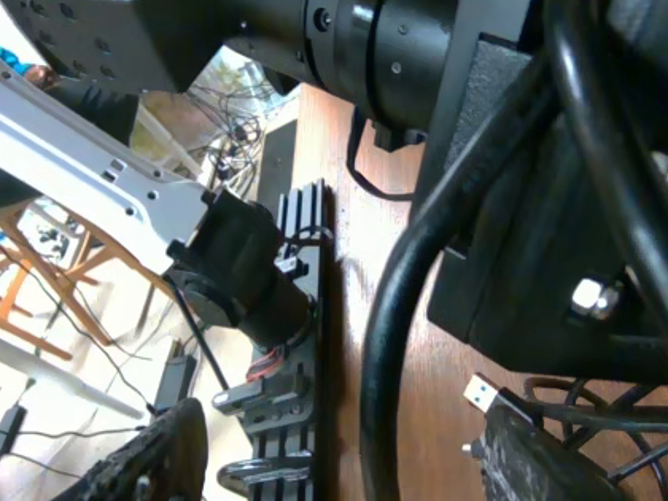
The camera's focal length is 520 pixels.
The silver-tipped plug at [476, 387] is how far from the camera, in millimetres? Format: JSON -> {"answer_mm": 383}
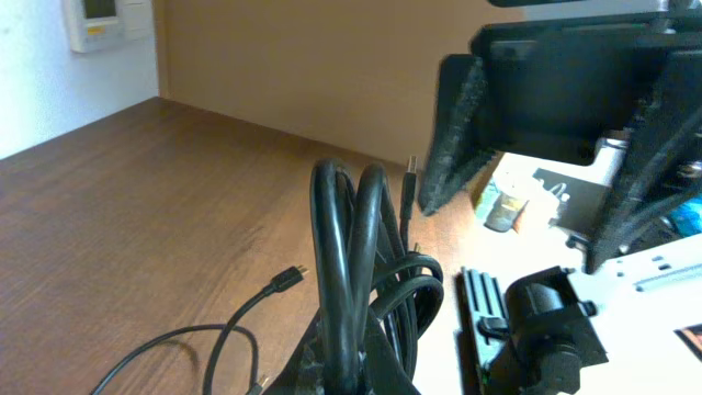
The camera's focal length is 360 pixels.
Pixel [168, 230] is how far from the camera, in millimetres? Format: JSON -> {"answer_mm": 510}
